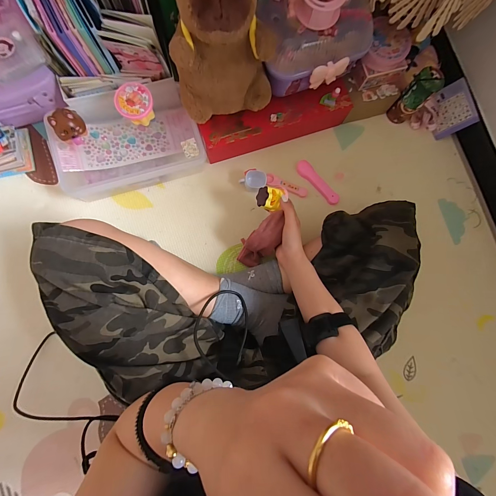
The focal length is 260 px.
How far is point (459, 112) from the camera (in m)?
0.62
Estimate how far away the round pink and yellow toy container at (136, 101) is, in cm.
48.6
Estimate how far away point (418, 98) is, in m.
0.56
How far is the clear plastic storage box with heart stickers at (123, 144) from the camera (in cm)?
54.2
